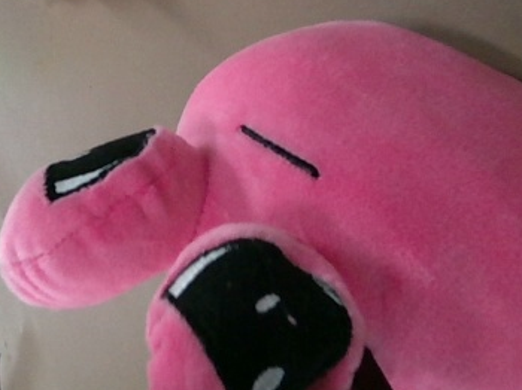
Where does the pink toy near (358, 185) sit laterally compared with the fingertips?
right: 0.052 metres

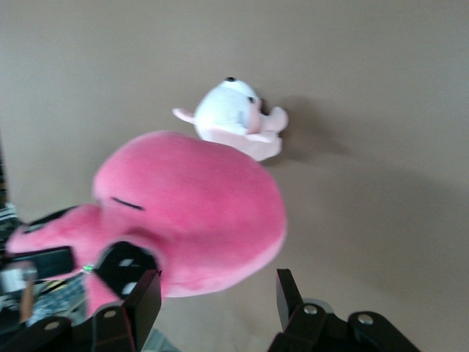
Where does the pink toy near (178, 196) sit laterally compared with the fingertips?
left: 0.026 metres

